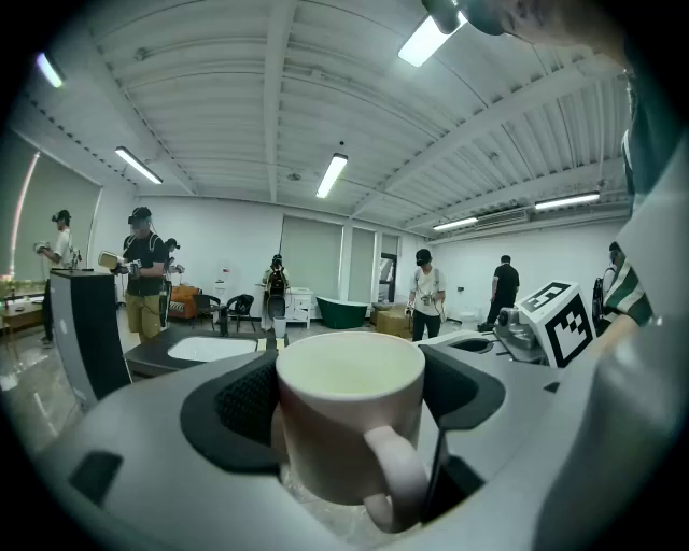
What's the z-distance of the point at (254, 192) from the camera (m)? 3.18
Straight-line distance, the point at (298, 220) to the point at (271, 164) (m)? 1.92
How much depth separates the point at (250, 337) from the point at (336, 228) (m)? 3.42
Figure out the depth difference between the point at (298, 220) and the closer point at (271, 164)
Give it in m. 1.90
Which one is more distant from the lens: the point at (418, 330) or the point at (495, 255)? point at (495, 255)
